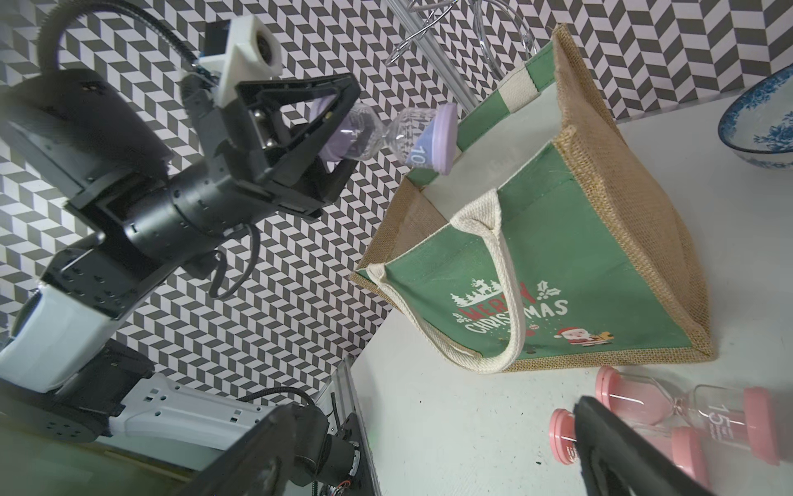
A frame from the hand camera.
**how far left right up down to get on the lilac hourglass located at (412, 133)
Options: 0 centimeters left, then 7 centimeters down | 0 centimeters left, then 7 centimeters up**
0 centimeters left, then 7 centimeters up

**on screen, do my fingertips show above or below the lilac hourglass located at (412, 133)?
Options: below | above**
below

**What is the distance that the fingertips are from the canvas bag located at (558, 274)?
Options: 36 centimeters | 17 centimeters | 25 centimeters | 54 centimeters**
17 centimeters

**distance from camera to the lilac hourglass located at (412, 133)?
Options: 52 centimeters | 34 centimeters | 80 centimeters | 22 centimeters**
22 centimeters

